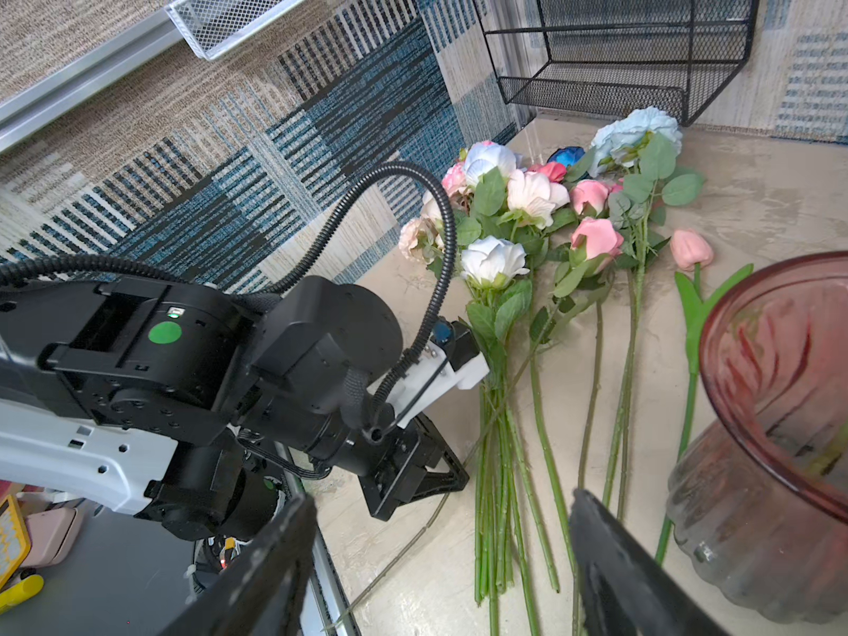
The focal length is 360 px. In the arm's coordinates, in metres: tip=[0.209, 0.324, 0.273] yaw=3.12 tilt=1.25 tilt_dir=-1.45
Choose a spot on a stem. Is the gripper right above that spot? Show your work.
Stem: pixel (535, 374)
Spot straight below the gripper: (578, 624)
Offset right in the image ≈ 0.005 m (measured in the arm's xy plane; from this camera angle, the point appears left of the landing spot)
Offset up in the image ≈ 0.203 m
Image right, in the arm's axes = (cos(yaw), sin(yaw)) = (cos(3.12), sin(3.12)) = (-1.000, 0.022)
Image up, in the arm's axes = (-sin(yaw), cos(yaw)) = (-0.022, -1.000)
Move = offset right · image right + offset up · image up = 0.005 · (-1.000, 0.022) + 0.203 · (-0.022, -1.000) = (-0.009, -0.203) m
Goal = tip + move = (0.209, 0.324) + (-0.009, -0.203) = (0.200, 0.121) m
Distance to move = √((-0.009)² + (-0.203)²) = 0.203 m
Lined up (within 0.02 m)? 0.203 ≥ 0.02, so no
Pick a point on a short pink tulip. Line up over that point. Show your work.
Short pink tulip: pixel (690, 250)
Spot straight below the gripper: (578, 624)
Offset right in the image ≈ 0.192 m
Offset up in the image ≈ 0.285 m
Image right, in the arm's axes = (cos(yaw), sin(yaw)) = (cos(3.12), sin(3.12)) = (-1.000, 0.022)
Image up, in the arm's axes = (-sin(yaw), cos(yaw)) = (-0.022, -1.000)
Move = offset right · image right + offset up · image up = 0.192 · (-1.000, 0.022) + 0.285 · (-0.022, -1.000) = (-0.198, -0.281) m
Goal = tip + move = (0.209, 0.324) + (-0.198, -0.281) = (0.011, 0.043) m
Distance to move = √((-0.198)² + (-0.281)²) = 0.344 m
Lined up before the move (within 0.02 m)? 0.344 ≥ 0.02, so no
